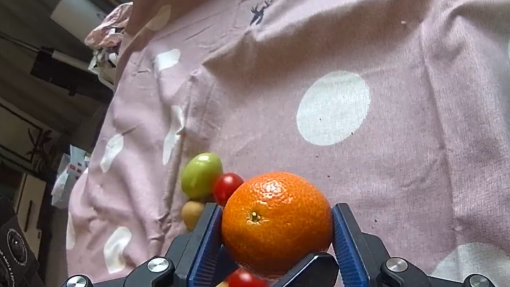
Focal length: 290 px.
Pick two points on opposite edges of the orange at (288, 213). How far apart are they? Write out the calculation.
Actual size: about 4.2 cm
Opposite edges: (227, 249), (323, 194)
Apparent size = sqrt((323 - 227)^2 + (249 - 194)^2) = 111 px
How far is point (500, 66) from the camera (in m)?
0.149
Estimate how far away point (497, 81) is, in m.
0.140
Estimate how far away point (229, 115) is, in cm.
31.1
